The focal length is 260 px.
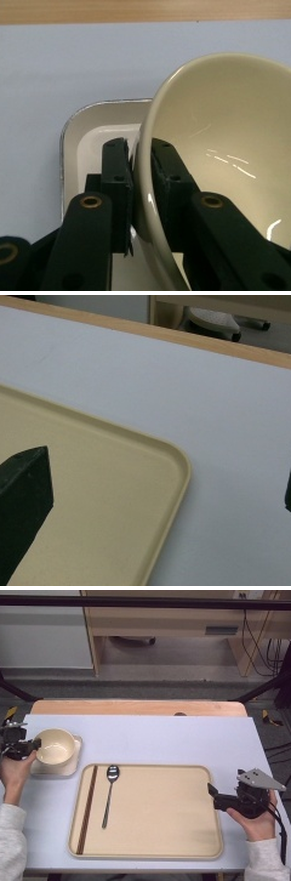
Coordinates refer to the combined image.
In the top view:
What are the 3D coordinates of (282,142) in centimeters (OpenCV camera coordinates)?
(6.6, -0.2, 13.9)

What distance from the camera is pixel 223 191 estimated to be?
153mm

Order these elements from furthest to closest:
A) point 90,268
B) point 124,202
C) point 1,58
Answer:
point 1,58, point 124,202, point 90,268

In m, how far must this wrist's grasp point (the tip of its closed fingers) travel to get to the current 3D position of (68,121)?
0.063

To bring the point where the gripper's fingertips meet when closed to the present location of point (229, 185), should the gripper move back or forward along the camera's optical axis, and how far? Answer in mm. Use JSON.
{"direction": "forward", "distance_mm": 41}

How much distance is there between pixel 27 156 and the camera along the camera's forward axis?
0.161m

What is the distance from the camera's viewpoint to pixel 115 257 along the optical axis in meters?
0.135

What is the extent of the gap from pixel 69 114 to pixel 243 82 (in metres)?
0.113

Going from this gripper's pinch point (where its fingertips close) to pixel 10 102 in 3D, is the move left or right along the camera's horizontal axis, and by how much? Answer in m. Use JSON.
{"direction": "left", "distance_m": 0.092}

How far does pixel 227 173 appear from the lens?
0.511 feet

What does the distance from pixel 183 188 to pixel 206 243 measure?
17 millimetres

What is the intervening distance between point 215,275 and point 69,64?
0.618 feet

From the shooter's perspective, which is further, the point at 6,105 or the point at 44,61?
the point at 44,61

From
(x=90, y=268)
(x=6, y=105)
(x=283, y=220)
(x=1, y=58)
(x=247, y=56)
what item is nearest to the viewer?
(x=90, y=268)

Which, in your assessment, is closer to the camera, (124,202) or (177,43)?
(124,202)

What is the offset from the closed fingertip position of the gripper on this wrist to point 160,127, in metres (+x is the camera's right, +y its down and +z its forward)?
(0.013, -0.015, 0.007)

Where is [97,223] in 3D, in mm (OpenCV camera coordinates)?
(-11, 19, 61)

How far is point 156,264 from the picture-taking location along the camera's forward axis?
0.236ft

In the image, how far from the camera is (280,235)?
13.6 cm

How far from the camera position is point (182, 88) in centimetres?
11.3

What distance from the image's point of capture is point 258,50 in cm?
25.0

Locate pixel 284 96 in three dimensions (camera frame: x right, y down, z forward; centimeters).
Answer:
(6.1, -2.2, 12.6)

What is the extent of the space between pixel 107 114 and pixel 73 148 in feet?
0.105

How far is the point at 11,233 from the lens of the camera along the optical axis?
0.451 ft

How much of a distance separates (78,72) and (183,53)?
9.3 centimetres

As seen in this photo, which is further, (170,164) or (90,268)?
(170,164)

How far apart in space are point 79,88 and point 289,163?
143mm
